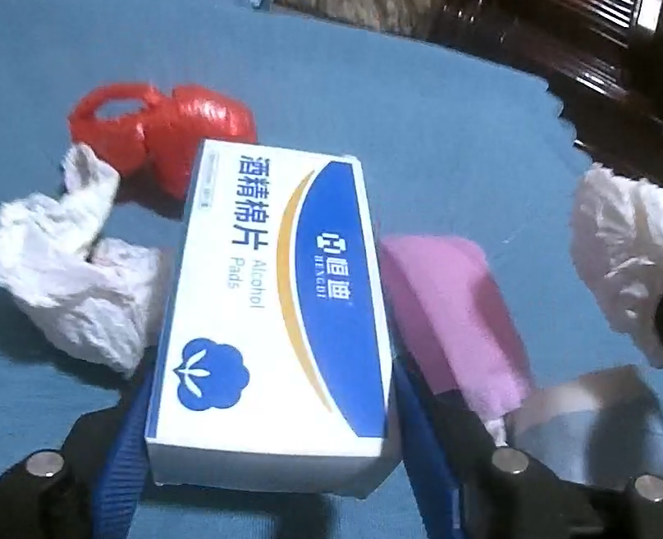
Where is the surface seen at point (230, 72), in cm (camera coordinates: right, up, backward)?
(-6.6, 13.1, -31.3)

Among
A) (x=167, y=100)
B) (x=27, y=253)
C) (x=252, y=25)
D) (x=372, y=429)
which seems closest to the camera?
(x=372, y=429)

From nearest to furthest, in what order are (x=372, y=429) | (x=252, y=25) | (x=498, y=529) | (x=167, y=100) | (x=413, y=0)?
(x=498, y=529) < (x=372, y=429) < (x=167, y=100) < (x=252, y=25) < (x=413, y=0)

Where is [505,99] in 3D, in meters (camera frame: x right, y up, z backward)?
(0.146, 0.137, -0.382)

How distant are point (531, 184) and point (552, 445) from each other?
21.2 cm

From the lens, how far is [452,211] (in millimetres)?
266

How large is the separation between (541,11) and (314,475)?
5.669 feet

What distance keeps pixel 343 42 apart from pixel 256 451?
351 mm

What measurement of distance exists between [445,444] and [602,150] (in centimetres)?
126.8

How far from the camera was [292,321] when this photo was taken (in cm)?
11.9

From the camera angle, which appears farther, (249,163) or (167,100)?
(167,100)

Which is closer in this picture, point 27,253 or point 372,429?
point 372,429

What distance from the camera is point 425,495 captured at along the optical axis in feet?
0.294

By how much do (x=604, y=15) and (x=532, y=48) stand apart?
0.508 metres

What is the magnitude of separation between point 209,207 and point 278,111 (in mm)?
176

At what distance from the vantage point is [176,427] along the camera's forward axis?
95 millimetres

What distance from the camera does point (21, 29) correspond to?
30.3cm

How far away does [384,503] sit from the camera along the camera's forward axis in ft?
0.491

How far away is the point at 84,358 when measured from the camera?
14.5cm

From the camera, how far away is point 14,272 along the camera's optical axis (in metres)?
0.128

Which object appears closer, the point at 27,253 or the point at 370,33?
the point at 27,253

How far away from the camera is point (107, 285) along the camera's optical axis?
132 millimetres

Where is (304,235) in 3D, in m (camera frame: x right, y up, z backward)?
(-0.007, 0.009, -0.138)
